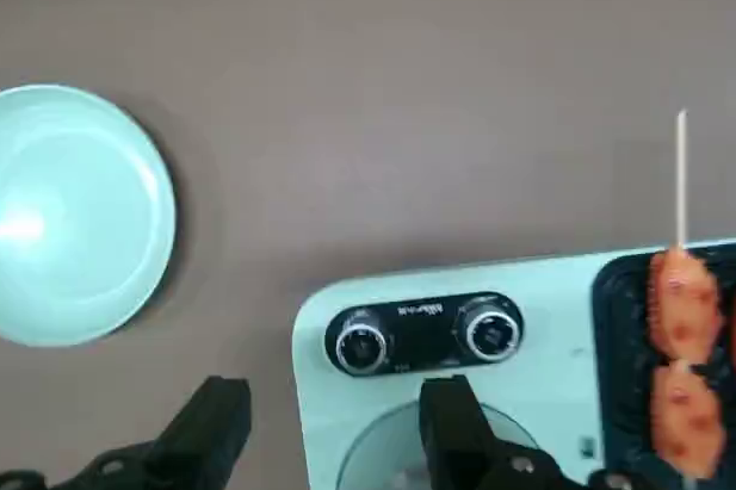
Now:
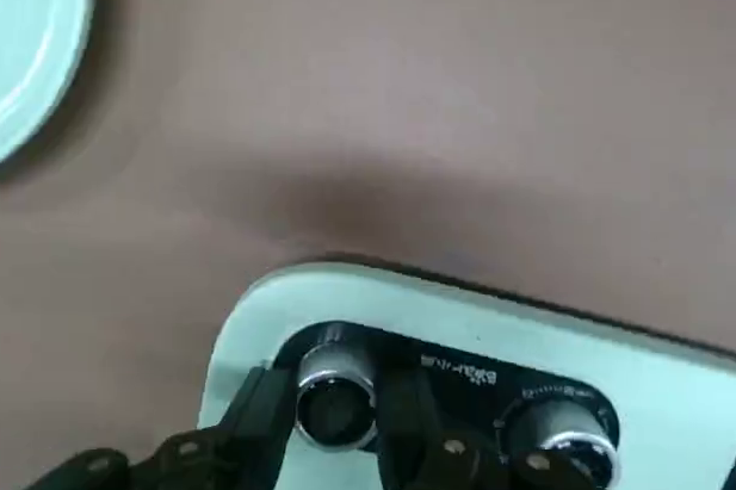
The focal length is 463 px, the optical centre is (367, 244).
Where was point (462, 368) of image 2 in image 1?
[422, 308]
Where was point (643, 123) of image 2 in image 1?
[480, 146]
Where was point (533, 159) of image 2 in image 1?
[430, 188]
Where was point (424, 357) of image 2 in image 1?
[399, 309]
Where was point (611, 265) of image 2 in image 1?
[500, 228]
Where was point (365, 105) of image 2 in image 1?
[329, 195]
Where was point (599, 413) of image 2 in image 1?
[504, 305]
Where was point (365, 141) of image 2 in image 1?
[336, 214]
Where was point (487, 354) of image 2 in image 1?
[432, 296]
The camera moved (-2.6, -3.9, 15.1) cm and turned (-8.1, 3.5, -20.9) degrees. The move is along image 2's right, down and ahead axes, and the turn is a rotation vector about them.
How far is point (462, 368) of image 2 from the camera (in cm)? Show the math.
In image 1: (422, 308)
Lens distortion: small
With the camera's turn undone = (422, 308) rotated by (8.1, -3.5, 20.9) degrees = (379, 253)
Parallax in y = 253 - 368 = -115 px
Pixels from centre = 253 - 244 = 9 px
Depth = (focal length × move down - pixels from centre × move ahead) / parallax = (463 × (-3.9) - 9 × 15.1) / (-115) = (-1805.7 - 135.9) / (-115) = -1941.6 / (-115) = 16.9 cm
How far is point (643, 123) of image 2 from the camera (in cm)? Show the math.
In image 1: (480, 146)
Lens distortion: small
With the camera's turn undone = (480, 146) rotated by (8.1, -3.5, 20.9) degrees = (494, 122)
Parallax in x = 494 - 643 = -149 px
Pixels from centre = 494 - 367 = 127 px
Depth = (focal length × move right - pixels from centre × move ahead) / parallax = (463 × (-2.6) - 127 × 15.1) / (-149) = (-1203.8 - 1917.7) / (-149) = -3121.5 / (-149) = 20.9 cm
